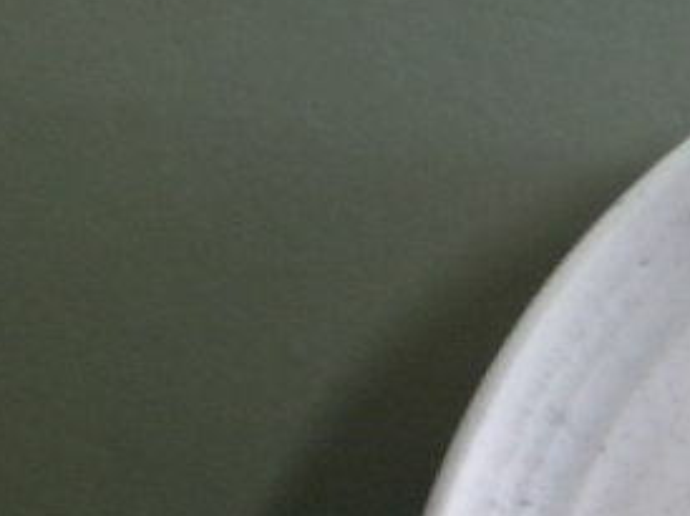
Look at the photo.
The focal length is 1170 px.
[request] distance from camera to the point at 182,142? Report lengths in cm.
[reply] Roughly 19.0 centimeters from the viewpoint.
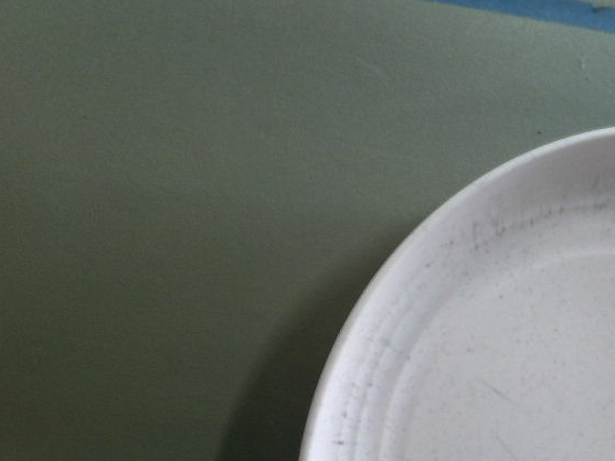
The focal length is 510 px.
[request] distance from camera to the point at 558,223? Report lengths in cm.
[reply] Roughly 17.3 centimeters from the viewpoint.
